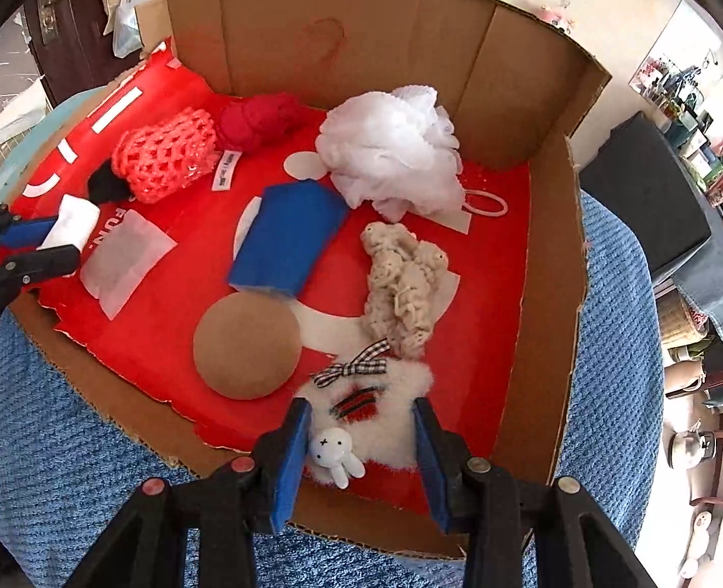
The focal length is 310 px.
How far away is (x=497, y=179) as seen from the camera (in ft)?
0.730

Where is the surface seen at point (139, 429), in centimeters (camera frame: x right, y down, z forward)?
(-8.9, 5.1, 9.2)

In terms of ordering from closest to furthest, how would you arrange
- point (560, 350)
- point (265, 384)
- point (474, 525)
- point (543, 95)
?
1. point (474, 525)
2. point (560, 350)
3. point (265, 384)
4. point (543, 95)

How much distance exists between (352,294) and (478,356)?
74mm

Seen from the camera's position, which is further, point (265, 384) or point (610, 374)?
point (610, 374)

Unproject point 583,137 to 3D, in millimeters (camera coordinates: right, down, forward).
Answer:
(871, -654, 891)

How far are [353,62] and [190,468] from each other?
26.9cm

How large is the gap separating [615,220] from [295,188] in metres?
0.326

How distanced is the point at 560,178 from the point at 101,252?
0.285 meters

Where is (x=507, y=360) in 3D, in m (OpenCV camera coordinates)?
(0.071, 0.031, 0.137)

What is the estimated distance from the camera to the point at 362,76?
202mm

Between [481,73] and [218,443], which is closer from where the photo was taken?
[218,443]

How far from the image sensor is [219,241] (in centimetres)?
17.0

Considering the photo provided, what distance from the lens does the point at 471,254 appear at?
0.190m

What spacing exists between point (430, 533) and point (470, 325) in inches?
4.32

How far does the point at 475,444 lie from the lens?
0.121m

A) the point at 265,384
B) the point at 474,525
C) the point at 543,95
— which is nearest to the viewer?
the point at 474,525

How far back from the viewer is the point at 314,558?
4.24 inches

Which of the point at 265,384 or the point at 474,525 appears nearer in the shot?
the point at 474,525

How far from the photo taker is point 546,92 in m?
0.153

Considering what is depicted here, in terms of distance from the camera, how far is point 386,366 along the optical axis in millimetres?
126

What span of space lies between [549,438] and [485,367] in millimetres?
65

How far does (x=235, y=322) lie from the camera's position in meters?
0.143
